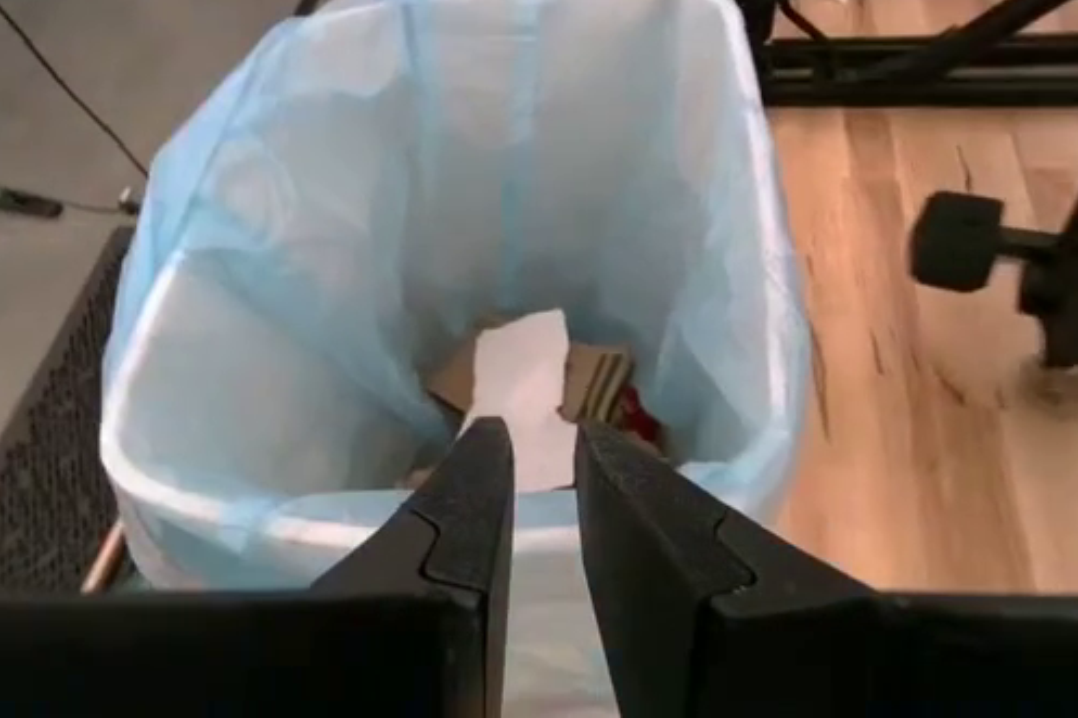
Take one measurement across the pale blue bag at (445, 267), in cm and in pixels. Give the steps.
Physical size ≈ 19.4 cm
Opposite edges: (117, 316), (782, 217)
Apparent size = sqrt((782 - 117)^2 + (316 - 217)^2) = 672 px
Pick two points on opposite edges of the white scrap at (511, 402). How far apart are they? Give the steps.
Physical size ≈ 4.7 cm
Opposite edges: (470, 405), (559, 400)
Apparent size = sqrt((559 - 470)^2 + (405 - 400)^2) = 89 px
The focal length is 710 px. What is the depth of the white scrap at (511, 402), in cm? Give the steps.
Distance = focal length * physical size / apparent size = 710 * 4.7 / 89 = 37.5 cm
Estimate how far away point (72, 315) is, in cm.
91.2
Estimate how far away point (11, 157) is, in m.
2.24
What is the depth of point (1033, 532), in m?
0.40
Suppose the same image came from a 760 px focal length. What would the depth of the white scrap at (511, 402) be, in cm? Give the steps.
Distance = focal length * physical size / apparent size = 760 * 4.7 / 89 = 40.1 cm
